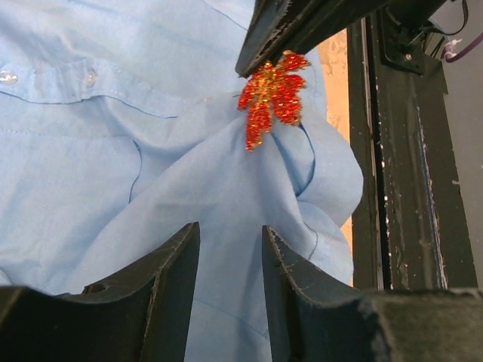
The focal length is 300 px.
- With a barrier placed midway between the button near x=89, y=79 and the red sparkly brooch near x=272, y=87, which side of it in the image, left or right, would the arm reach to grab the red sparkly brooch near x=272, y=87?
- right
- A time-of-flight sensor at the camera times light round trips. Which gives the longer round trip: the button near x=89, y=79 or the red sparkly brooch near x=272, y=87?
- the button
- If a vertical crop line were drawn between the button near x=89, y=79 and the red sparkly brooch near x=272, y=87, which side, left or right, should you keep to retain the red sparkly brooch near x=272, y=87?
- right
